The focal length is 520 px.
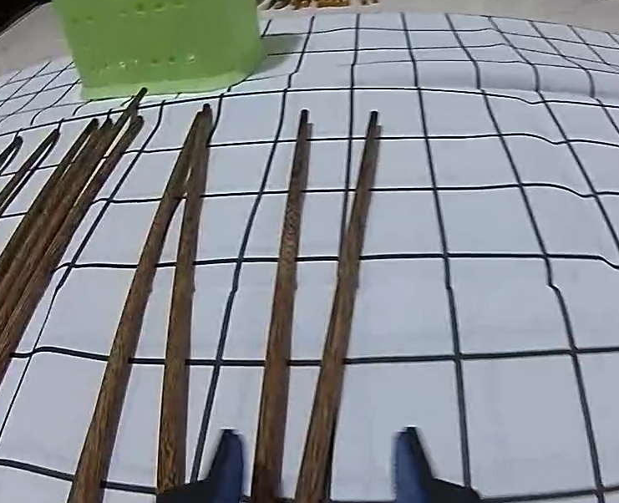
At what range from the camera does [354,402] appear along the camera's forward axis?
0.499 feet

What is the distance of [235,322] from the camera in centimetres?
18.1

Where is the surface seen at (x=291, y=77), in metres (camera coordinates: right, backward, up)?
(-0.012, -0.329, 0.116)

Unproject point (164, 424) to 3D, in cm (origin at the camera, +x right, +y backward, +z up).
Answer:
(-4.6, -15.0, -5.3)

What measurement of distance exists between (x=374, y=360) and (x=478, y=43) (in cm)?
30.4

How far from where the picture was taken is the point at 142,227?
0.750 ft

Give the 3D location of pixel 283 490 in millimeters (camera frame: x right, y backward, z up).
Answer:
(-8, -134, -67)

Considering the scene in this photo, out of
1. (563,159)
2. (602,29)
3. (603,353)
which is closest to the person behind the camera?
(603,353)

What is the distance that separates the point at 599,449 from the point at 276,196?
16.8 cm

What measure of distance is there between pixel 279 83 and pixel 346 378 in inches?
8.80

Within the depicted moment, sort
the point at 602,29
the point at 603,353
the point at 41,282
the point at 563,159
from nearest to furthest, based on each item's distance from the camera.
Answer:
1. the point at 603,353
2. the point at 41,282
3. the point at 563,159
4. the point at 602,29

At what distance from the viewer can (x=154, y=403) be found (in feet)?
0.521

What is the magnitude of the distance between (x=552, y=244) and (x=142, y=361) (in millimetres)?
164

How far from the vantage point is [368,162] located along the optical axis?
0.247 m

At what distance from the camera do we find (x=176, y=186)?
0.806 ft

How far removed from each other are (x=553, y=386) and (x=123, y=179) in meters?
0.227

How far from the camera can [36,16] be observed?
29.09 inches

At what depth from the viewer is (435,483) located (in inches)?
3.52

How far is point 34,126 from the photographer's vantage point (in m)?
0.339

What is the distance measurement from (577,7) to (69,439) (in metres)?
0.587

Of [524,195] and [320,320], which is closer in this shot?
[320,320]

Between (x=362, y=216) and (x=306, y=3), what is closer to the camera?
(x=362, y=216)

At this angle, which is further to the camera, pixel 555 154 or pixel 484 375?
pixel 555 154
